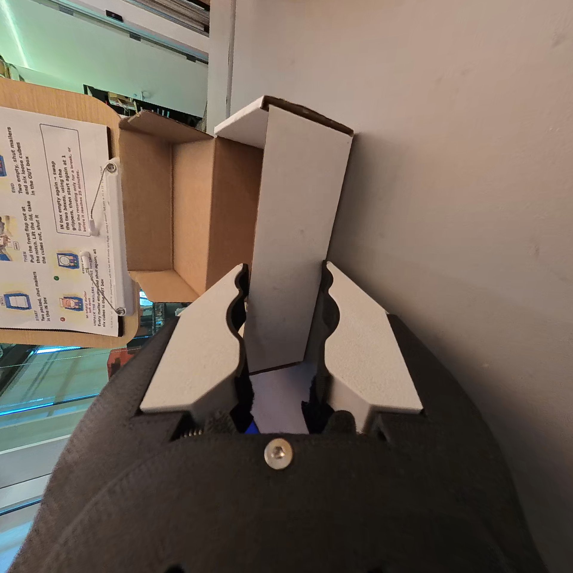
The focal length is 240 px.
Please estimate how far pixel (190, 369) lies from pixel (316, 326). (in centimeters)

around 11 centimeters

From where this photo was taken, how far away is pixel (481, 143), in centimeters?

around 8 centimeters

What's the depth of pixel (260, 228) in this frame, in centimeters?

around 12 centimeters

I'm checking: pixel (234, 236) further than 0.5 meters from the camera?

no

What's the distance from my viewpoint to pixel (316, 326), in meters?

around 0.17 meters

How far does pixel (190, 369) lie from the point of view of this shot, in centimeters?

around 7 centimeters

